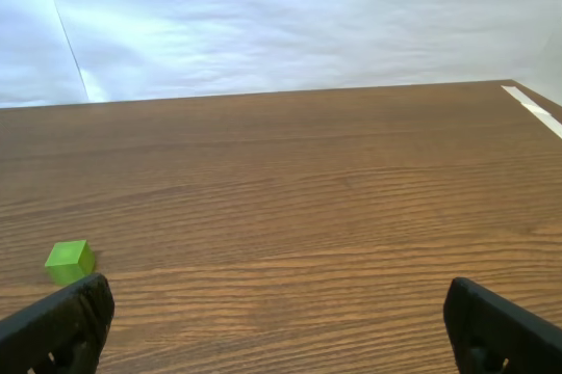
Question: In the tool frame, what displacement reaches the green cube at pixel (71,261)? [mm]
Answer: Move 176 mm to the left, 114 mm down and 147 mm forward.

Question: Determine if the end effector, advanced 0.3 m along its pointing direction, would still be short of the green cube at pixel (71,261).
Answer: no

